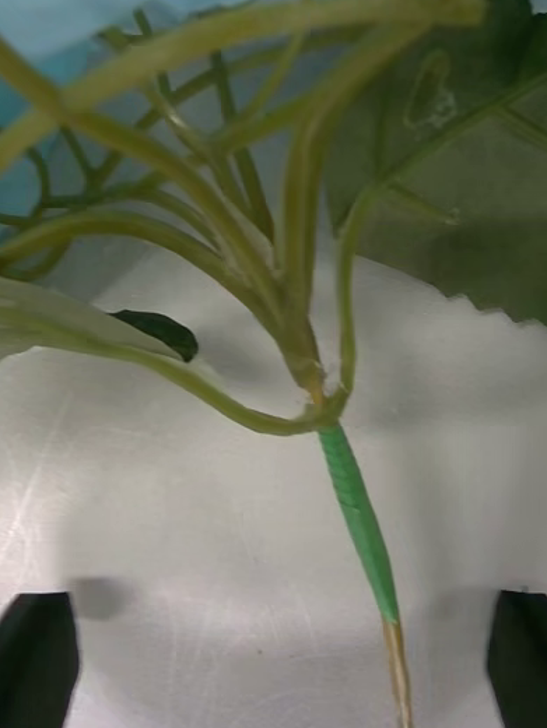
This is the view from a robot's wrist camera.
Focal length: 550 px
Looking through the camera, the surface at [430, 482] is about 0.102 metres away.
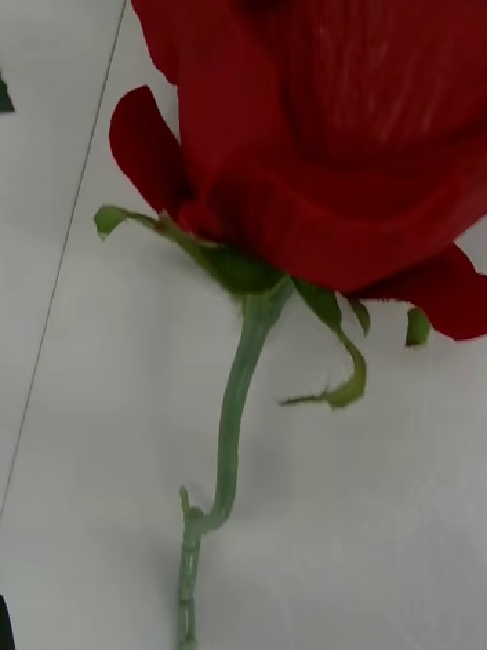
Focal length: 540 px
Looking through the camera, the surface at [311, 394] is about 0.146 metres away.
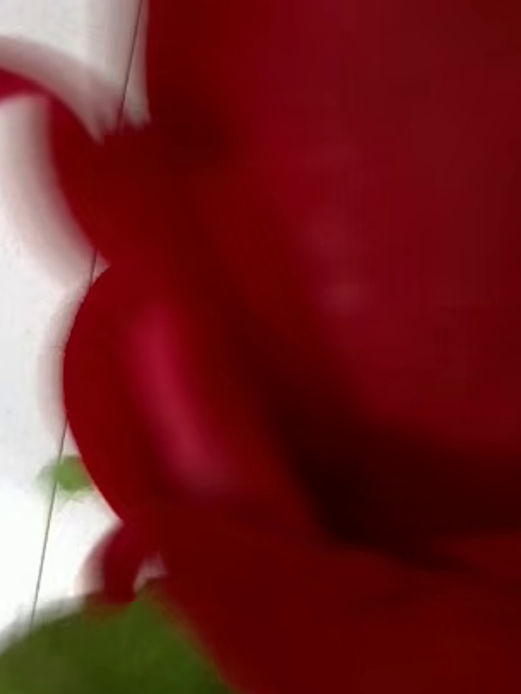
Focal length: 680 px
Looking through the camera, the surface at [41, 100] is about 0.091 metres away.
